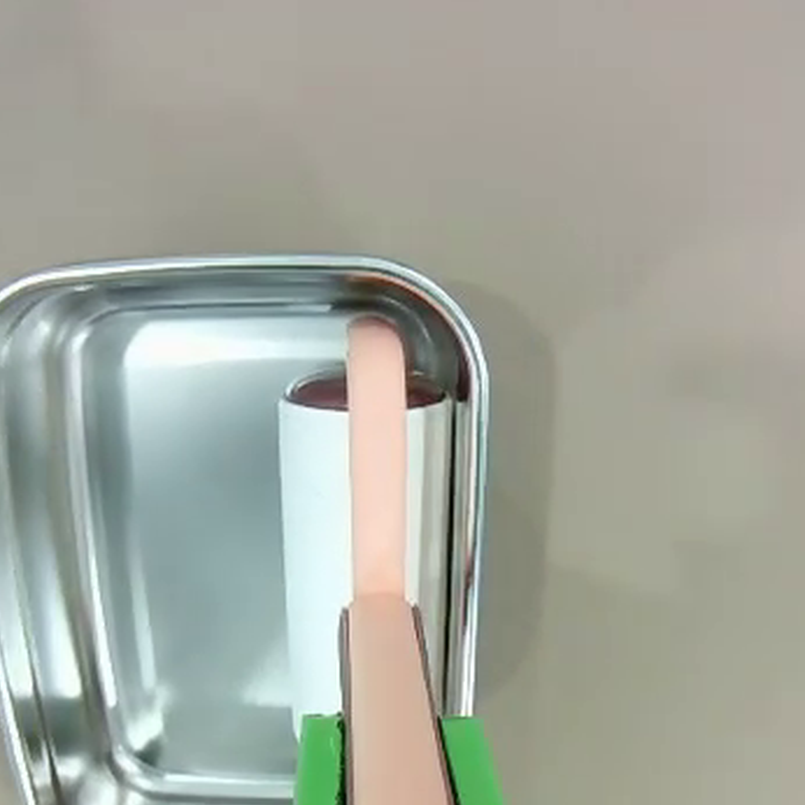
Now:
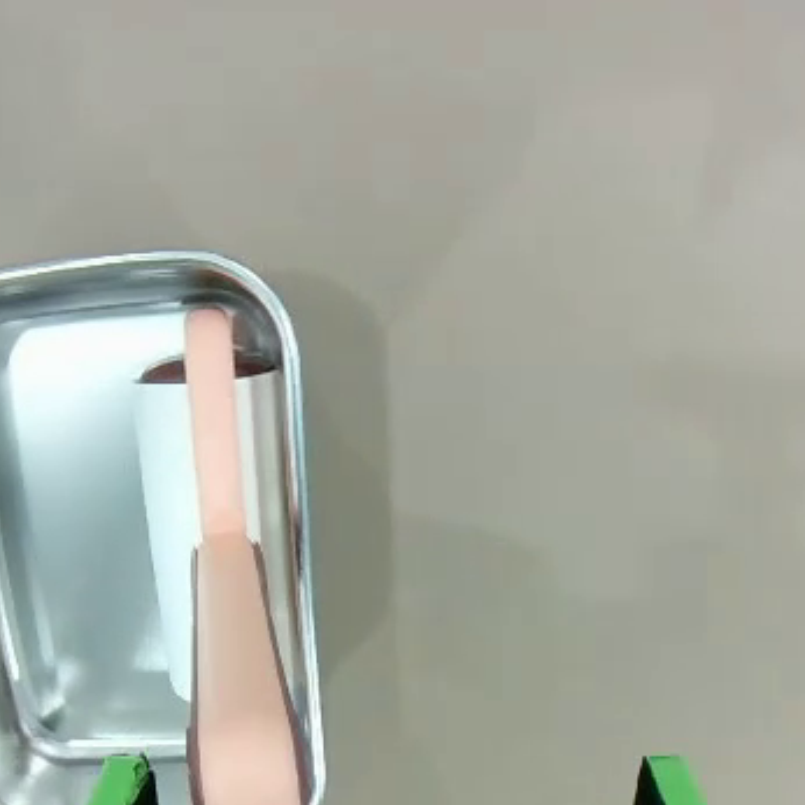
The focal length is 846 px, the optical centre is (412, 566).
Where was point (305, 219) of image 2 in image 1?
[477, 222]
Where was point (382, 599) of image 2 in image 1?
[524, 644]
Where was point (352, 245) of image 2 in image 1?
[527, 256]
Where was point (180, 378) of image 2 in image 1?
[339, 403]
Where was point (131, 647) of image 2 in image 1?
[246, 679]
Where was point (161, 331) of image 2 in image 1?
[304, 337]
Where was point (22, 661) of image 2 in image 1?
[119, 684]
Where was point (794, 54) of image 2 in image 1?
out of view
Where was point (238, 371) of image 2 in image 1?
[409, 400]
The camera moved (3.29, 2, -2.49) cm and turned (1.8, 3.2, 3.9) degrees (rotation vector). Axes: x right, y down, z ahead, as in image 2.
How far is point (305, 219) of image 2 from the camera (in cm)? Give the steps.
Match in image 1: (477, 222)
Lens distortion: too large to triangulate
Estimated depth ≈ 25.2 cm
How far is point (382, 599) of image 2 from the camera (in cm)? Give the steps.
Match in image 1: (524, 644)
Lens distortion: small
Corrected for the turn = (524, 644) rotated by (-1.8, -3.2, -3.9) degrees = (482, 664)
Disparity in x = 482 − 382 = 100 px
Pixels from centre = 482 − 412 = 70 px
Depth = (focal length × move right − pixels from centre × move ahead) / disparity = (846 × 3.29 − 70 × (-2.49)) / 100 = (2783.34 − (-174.3)) / 100 = 2957.64 / 100 = 29.6 cm
